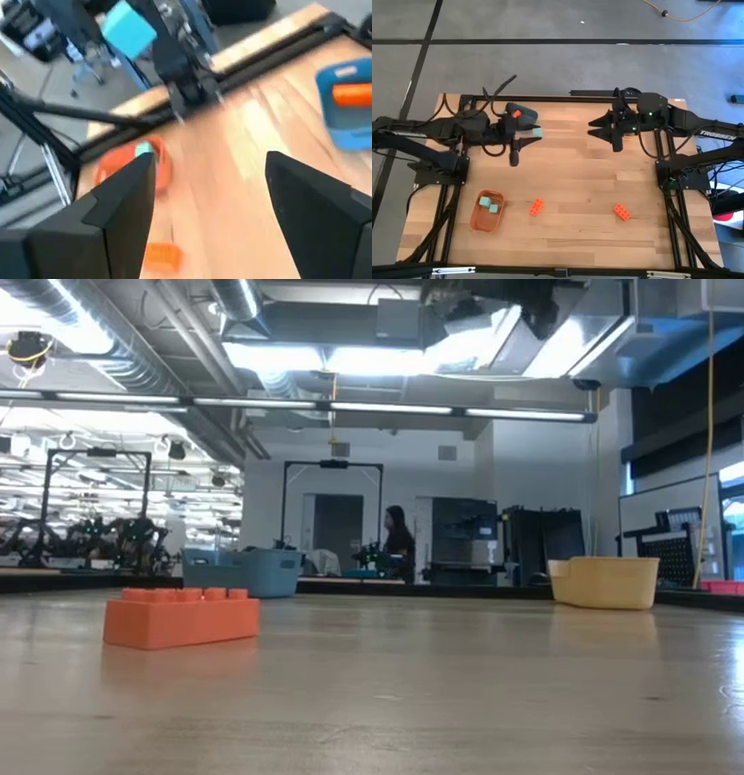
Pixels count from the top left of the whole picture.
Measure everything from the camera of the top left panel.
Question: What is the distance that the fingertips are from the blue bowl at pixel <359, 131> in mm? Leave out the unit.
Answer: 376

